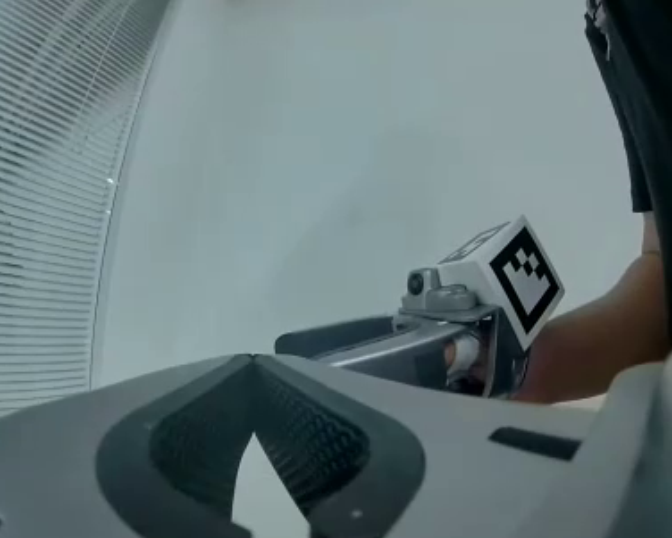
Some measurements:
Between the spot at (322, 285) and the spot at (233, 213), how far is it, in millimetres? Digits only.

386

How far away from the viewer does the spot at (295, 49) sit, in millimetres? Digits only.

823

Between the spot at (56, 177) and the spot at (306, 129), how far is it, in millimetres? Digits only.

760

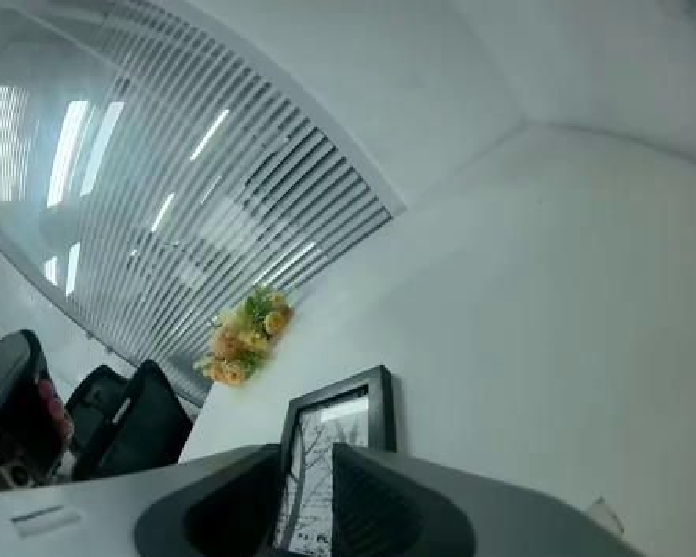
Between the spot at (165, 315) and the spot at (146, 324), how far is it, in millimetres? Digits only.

124

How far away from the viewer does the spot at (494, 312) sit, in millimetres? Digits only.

186

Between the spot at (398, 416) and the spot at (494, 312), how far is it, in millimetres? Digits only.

115

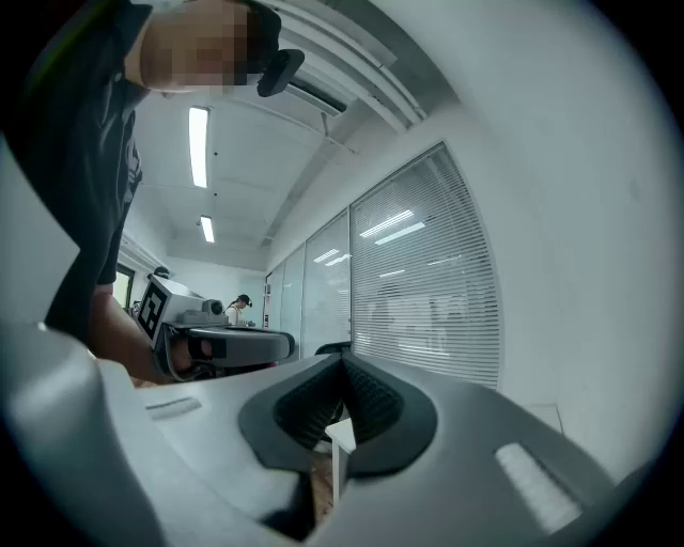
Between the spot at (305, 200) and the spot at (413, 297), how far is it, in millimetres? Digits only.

3023

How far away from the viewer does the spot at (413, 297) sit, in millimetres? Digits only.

1061

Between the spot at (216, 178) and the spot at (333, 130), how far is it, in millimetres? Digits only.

2460

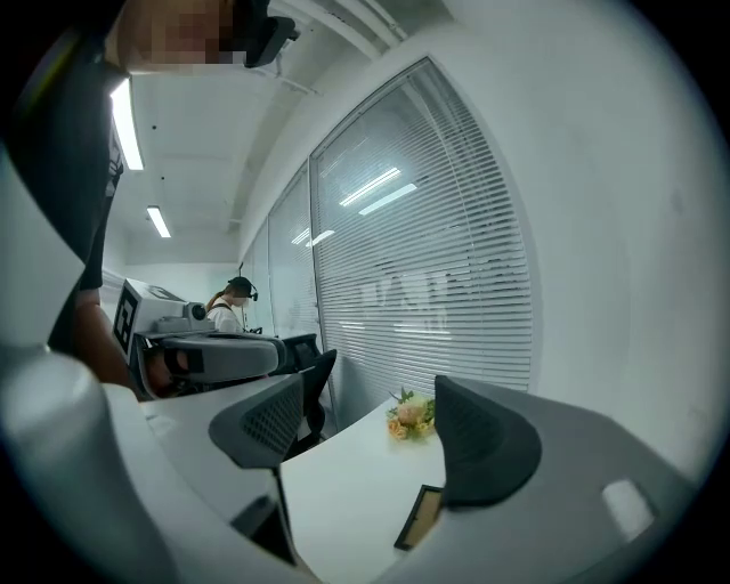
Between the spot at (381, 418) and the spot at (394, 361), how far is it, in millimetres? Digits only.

274

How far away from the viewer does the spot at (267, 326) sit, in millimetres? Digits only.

2275

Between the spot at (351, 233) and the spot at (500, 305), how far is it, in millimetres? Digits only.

790

